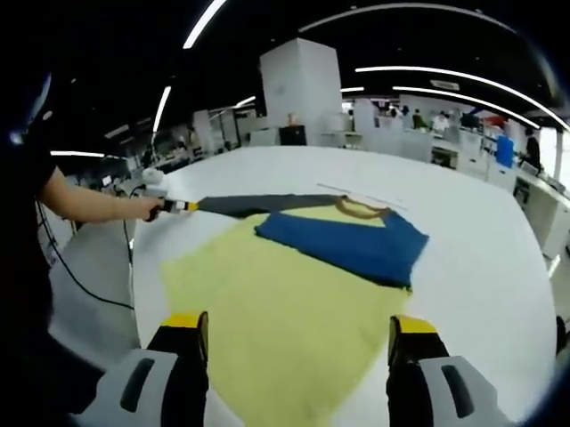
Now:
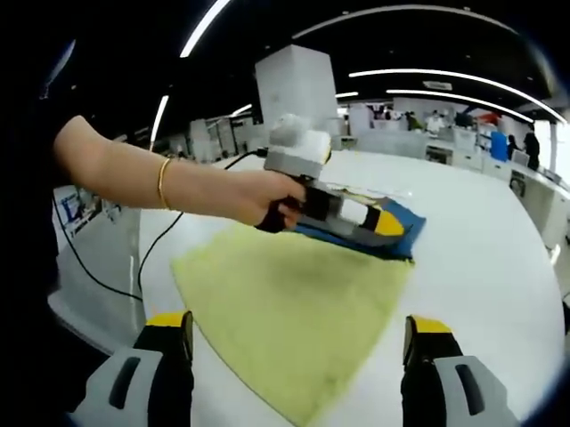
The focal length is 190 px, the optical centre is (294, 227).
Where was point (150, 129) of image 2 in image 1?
[153, 119]
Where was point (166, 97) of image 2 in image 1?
[169, 88]
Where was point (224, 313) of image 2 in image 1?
[212, 334]
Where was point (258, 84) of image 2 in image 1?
[263, 76]
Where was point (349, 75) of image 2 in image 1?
[355, 70]
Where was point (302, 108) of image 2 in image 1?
[306, 102]
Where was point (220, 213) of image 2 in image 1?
moved
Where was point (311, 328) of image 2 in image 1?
[295, 358]
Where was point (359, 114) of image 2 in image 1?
[364, 110]
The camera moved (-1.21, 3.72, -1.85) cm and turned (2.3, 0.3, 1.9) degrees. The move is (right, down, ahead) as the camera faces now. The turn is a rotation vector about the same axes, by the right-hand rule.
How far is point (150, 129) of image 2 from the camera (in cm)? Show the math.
Same point in image 1: (153, 119)
Lens distortion: too large to triangulate
Depth by eye ~ 332.3 cm
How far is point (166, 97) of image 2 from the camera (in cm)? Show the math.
Same point in image 1: (169, 88)
Lens distortion: too large to triangulate
Depth by eye ~ 289.0 cm
